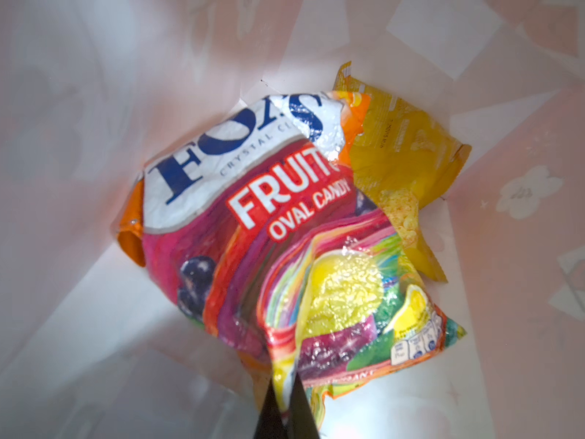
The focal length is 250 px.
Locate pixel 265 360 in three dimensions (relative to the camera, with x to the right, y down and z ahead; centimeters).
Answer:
(-0.9, 4.6, 8.2)

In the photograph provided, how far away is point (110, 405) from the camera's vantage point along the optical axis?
0.10 metres

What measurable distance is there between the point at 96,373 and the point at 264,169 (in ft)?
0.38

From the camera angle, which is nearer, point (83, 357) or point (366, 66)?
point (83, 357)

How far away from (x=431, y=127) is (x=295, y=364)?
0.651 ft

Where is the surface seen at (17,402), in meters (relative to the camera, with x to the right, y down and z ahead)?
(-0.116, 0.072, 0.092)

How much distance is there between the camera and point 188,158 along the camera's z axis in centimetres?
11.5

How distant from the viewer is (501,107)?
0.642 feet

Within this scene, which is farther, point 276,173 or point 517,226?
point 517,226

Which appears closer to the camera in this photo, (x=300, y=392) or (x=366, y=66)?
(x=300, y=392)

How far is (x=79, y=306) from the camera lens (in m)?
0.11

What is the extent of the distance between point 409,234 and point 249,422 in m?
0.15

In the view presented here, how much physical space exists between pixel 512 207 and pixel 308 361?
7.26 inches

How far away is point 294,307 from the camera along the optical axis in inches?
3.46

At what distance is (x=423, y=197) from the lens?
0.20 m

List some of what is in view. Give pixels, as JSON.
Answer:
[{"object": "fruit candy packet", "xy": [275, 235]}]

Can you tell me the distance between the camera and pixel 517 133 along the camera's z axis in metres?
0.20

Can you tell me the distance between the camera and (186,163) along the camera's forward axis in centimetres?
11.4
